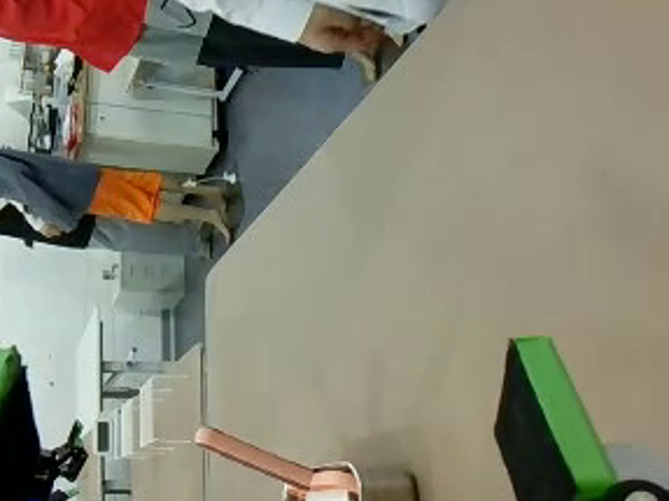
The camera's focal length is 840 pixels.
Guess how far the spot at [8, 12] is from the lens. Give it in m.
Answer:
2.33
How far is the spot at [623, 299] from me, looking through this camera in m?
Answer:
0.48
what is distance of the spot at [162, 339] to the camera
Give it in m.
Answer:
5.41
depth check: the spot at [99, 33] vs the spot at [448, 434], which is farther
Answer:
spot at [99, 33]
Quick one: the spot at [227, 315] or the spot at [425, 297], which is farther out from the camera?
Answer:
spot at [227, 315]
